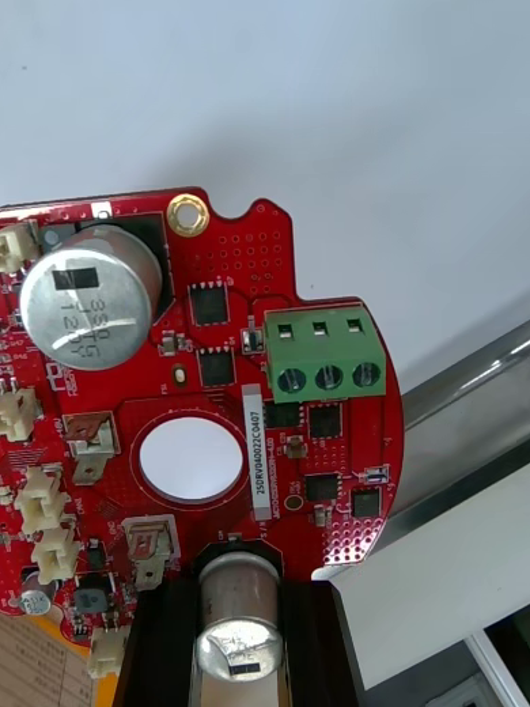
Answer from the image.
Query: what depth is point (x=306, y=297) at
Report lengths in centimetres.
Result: 16
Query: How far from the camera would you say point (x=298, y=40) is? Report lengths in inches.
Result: 5
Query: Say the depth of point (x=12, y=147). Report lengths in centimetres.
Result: 13
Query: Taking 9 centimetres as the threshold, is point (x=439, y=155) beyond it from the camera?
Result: Yep
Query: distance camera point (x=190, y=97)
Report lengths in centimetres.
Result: 13
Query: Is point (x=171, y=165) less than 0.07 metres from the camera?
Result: Nope
